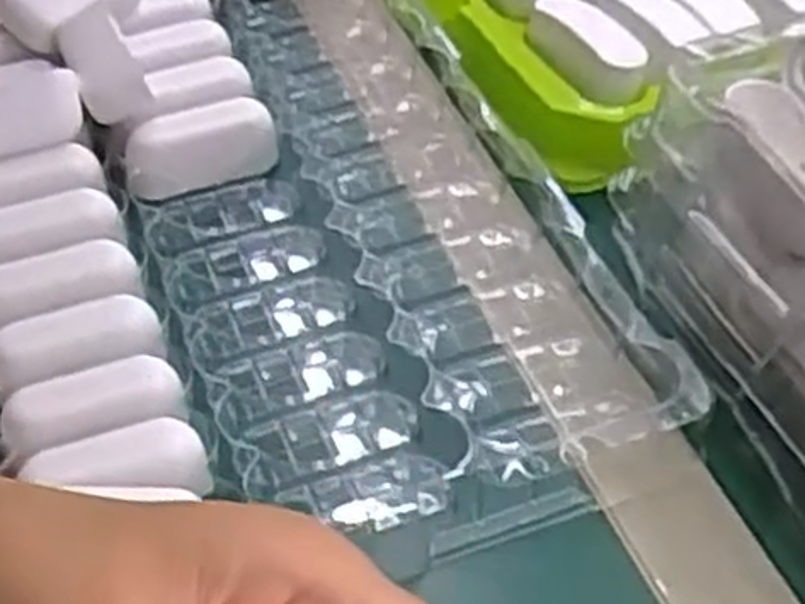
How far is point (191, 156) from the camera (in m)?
0.460
